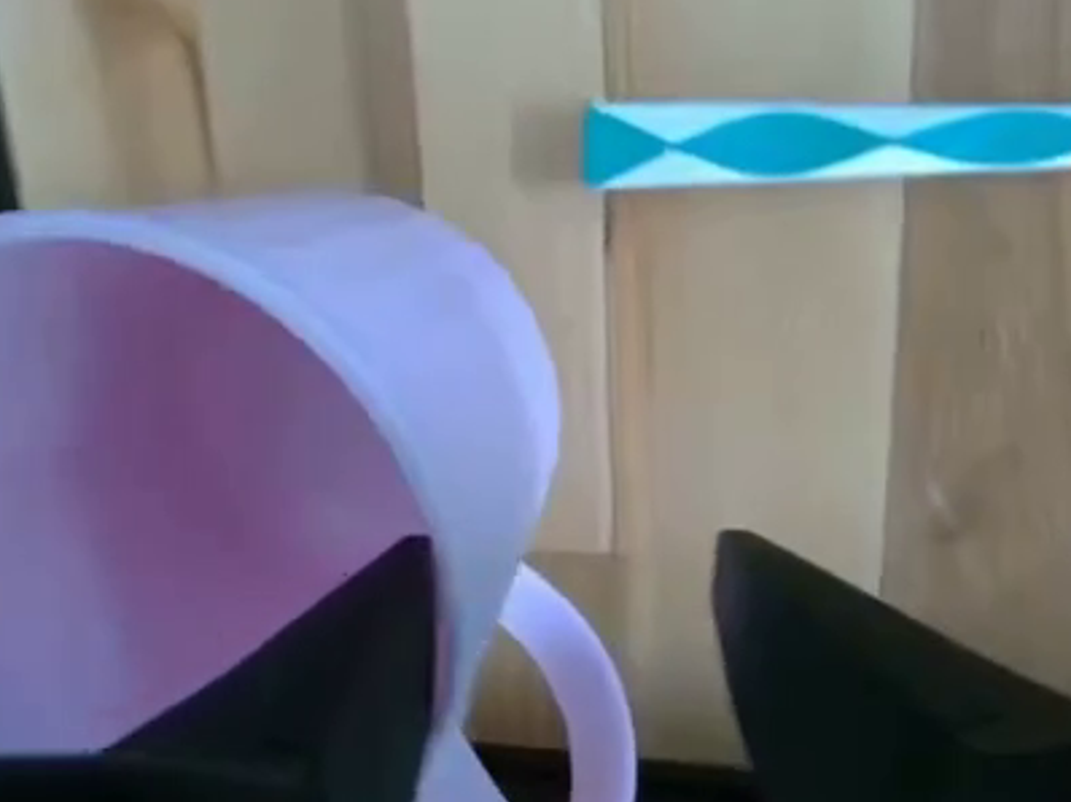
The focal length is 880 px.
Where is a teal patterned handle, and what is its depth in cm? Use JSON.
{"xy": [964, 138], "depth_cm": 14.4}
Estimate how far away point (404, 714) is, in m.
0.085
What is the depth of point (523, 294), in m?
0.173
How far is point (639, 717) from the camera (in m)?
0.197
